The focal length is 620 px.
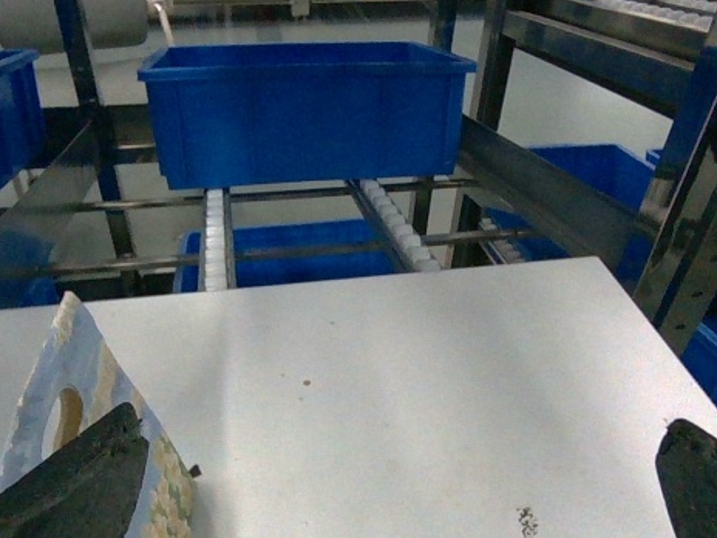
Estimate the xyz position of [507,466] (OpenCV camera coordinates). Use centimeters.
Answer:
(9.1, 12.1, 37.5)

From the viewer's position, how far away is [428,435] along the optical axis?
393 mm

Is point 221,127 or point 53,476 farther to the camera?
point 221,127

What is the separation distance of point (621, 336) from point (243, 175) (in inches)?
22.87

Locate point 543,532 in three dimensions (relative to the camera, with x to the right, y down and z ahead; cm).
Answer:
(10.3, 14.7, 34.0)

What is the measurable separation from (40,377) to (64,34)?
964 millimetres

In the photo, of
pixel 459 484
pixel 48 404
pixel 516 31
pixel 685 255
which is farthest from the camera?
pixel 516 31

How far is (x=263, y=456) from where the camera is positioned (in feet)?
1.228

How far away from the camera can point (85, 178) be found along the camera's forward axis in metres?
1.009

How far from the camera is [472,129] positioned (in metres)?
1.032

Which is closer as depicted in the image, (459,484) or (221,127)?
(459,484)

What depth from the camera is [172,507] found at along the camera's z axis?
0.309 meters

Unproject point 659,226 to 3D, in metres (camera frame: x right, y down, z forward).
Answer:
(0.294, -0.041, 0.608)

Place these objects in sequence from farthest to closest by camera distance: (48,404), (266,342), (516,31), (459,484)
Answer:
(516,31) > (266,342) > (459,484) > (48,404)

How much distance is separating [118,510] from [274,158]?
822 mm

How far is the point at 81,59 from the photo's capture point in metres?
1.028

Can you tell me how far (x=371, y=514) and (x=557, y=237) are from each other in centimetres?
56.5

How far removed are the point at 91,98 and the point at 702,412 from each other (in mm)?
1033

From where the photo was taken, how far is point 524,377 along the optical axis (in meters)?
0.439

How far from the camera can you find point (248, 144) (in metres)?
0.869

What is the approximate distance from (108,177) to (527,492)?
3.359 feet

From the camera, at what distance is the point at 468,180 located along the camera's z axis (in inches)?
40.51

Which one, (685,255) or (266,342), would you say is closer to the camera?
(266,342)
